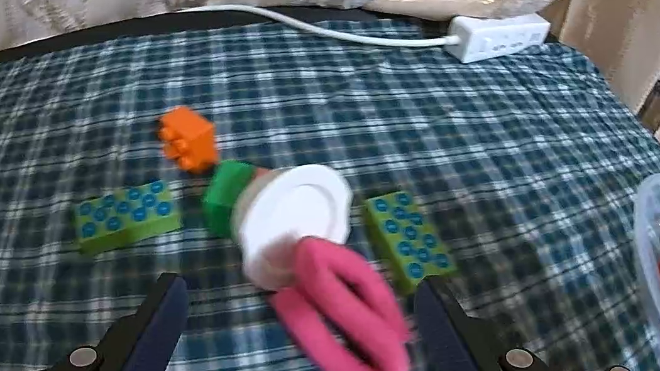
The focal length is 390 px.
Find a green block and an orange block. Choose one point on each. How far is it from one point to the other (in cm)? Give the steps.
Green block: at (403, 236), depth ≈ 20.9 cm
Orange block: at (187, 134), depth ≈ 23.0 cm
Offset in the image plane ≈ 14.0 cm
Depth offset = 23.0 − 20.9 = 2.1 cm
Straight-line distance = √(offset in the image plane² + depth offset²) = √(14.0² + 2.1²) = 14.2 cm
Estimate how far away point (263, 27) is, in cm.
39.7
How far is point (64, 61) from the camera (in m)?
0.340
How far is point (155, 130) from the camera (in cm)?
27.5
